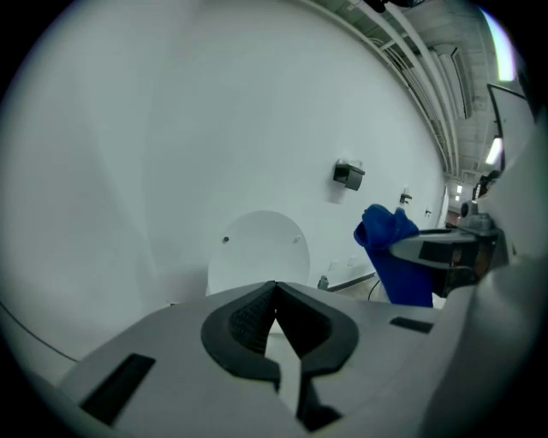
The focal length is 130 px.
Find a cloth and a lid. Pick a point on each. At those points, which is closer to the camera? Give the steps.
Cloth: pixel (390, 258), depth ~ 11.6 cm
Lid: pixel (258, 252), depth ~ 41.7 cm
Depths: 11.6 < 41.7
Closer to the camera: cloth
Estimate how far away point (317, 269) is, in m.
0.92
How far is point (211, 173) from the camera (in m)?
0.54
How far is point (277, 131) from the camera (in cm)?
56.5
